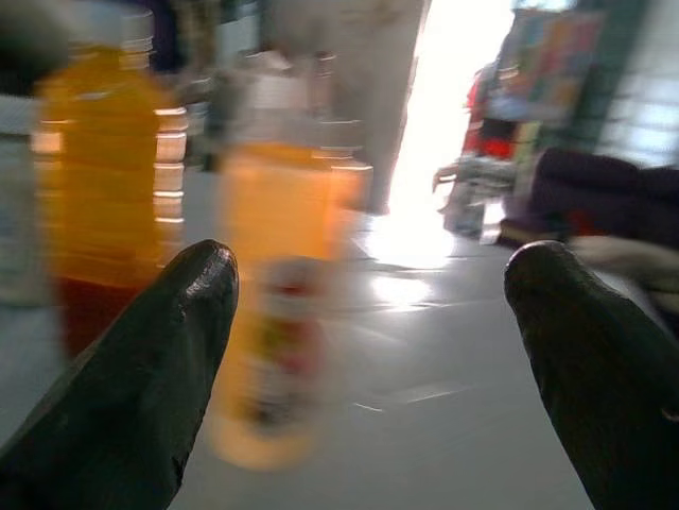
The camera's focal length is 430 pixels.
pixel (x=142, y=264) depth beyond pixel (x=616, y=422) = 15.2 centimeters
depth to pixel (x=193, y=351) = 7.1 centimeters
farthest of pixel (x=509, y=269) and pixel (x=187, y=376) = pixel (x=509, y=269)
